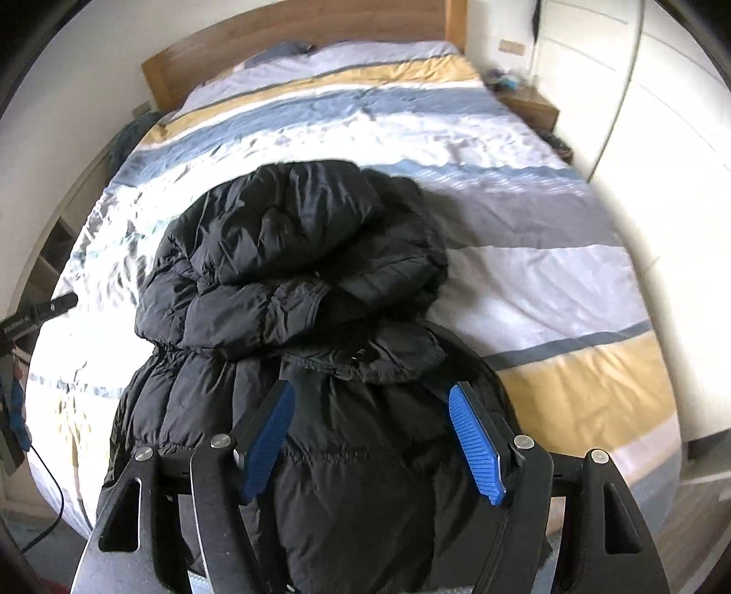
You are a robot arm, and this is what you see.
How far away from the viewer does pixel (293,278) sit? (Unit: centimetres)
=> 31.0 cm.
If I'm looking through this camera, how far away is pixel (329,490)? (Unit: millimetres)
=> 234 mm.
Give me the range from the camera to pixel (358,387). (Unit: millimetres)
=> 298 mm.
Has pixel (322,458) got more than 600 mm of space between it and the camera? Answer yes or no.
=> No.
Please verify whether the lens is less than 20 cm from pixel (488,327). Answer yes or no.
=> No.
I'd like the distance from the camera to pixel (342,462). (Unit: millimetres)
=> 251 mm.
